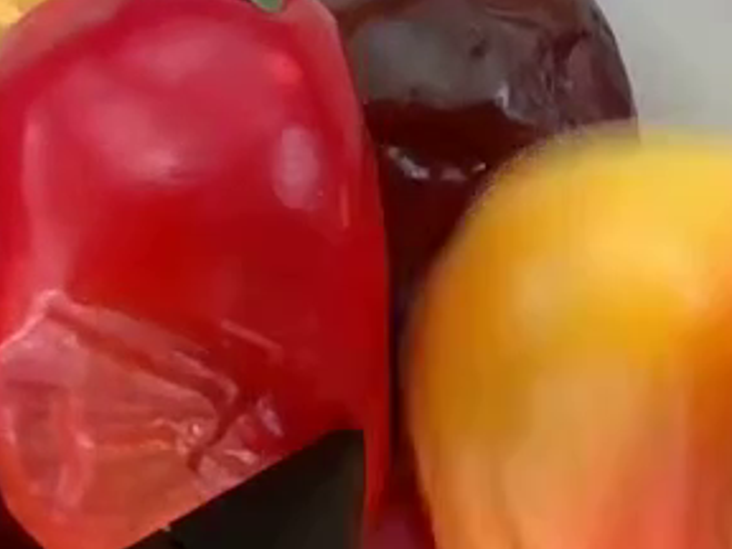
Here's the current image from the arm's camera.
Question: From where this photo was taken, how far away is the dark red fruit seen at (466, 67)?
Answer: 132 mm.

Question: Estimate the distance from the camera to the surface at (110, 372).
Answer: 110 mm.

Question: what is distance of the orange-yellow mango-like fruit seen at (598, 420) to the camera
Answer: 107 mm.

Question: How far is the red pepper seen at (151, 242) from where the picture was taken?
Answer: 107 mm.

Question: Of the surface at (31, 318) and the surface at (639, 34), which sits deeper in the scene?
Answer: The surface at (639, 34).

